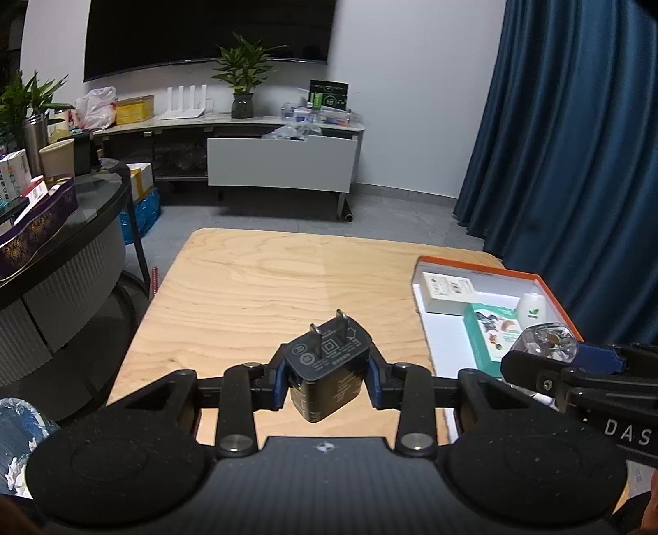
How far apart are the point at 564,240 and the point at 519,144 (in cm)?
55.7

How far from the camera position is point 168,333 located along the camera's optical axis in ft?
1.002

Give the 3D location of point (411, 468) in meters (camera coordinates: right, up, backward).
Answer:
(0.016, -0.037, -0.050)

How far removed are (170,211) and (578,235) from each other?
1.892m

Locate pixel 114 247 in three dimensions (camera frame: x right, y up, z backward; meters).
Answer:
(-0.486, 0.072, -0.560)

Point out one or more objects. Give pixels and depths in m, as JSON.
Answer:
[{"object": "wooden table", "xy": [267, 296], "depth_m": 0.381}, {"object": "black plug adapter", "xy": [327, 371], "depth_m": 0.111}, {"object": "TV cabinet", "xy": [280, 165], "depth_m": 1.217}, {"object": "dark round side table", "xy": [95, 206], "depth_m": 0.430}]

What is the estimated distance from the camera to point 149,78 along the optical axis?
49.25 inches

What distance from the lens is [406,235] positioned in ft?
4.888

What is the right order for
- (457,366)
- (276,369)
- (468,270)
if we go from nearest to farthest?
(276,369) → (457,366) → (468,270)

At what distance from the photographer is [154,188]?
4.381ft

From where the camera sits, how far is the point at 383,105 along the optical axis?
1.499 metres

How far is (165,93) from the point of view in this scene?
1329 mm

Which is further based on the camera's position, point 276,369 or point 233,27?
point 233,27

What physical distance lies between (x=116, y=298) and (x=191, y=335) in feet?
2.440

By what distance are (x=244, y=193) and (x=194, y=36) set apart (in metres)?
0.976

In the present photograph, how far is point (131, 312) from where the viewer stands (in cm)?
77.1

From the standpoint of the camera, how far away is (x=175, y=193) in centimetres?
159.1

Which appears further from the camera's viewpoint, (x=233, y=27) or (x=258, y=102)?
(x=258, y=102)
